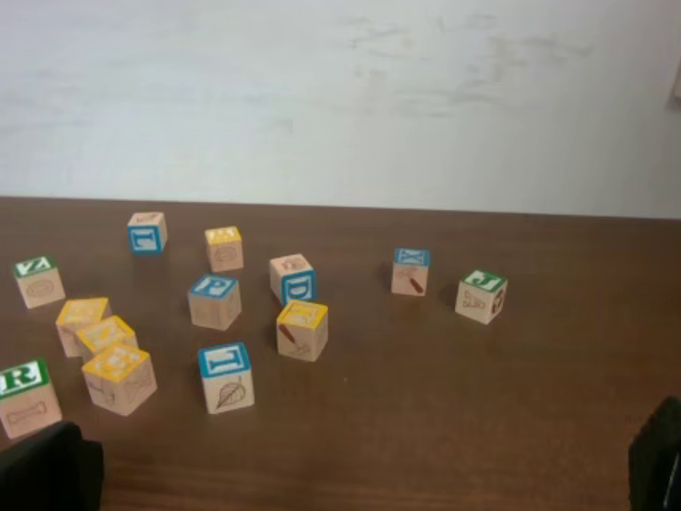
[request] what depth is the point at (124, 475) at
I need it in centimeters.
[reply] 28.6 cm
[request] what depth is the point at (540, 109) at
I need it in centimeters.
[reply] 56.8 cm
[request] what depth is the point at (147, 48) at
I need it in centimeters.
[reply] 55.4 cm
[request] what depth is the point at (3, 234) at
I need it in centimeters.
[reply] 55.0 cm
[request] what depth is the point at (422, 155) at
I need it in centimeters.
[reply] 60.0 cm
